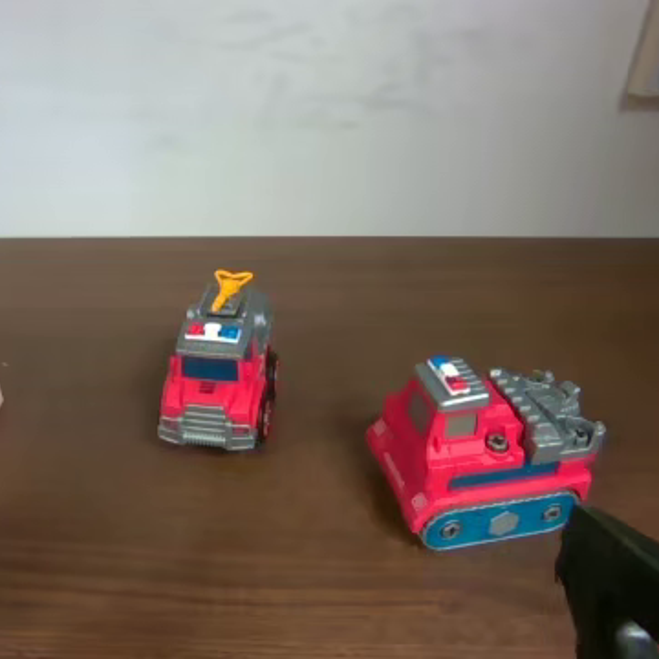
### how much further does the gripper need to advance to be level with the crane truck located at (220,383)
Report lengths in mm. Reply in plain English.
Ignoring sideways offset, the crane truck located at (220,383) is ahead of the fingertips along the gripper's pointing direction by 217 mm.

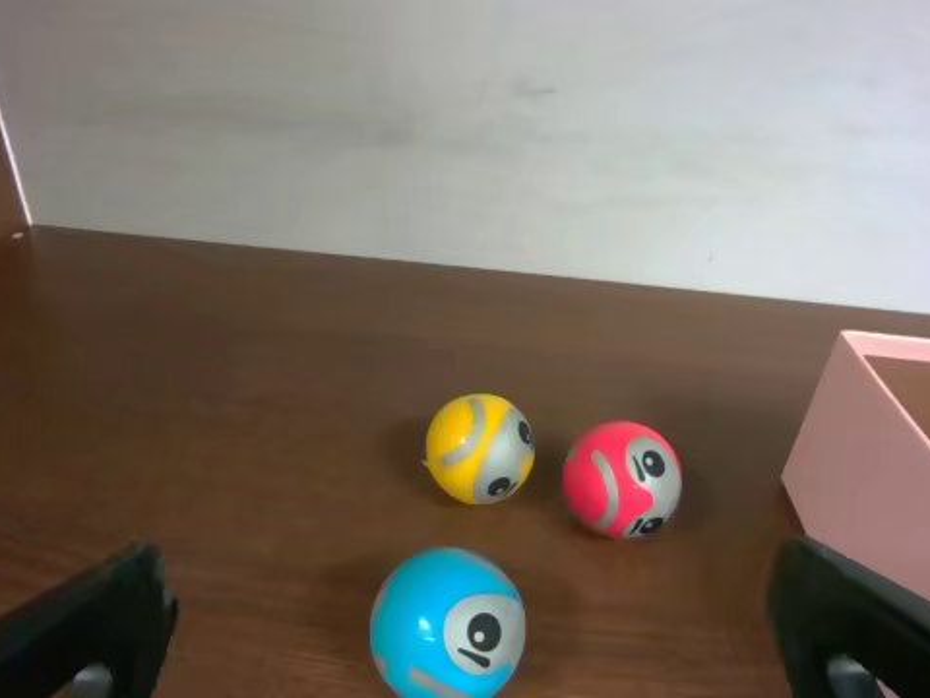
### how much further does the gripper need to advance to be level with the blue ball located at (450,621)
Report lengths in mm. Reply in plain English.
Ignoring sideways offset, the blue ball located at (450,621) is ahead of the fingertips along the gripper's pointing direction by 85 mm.

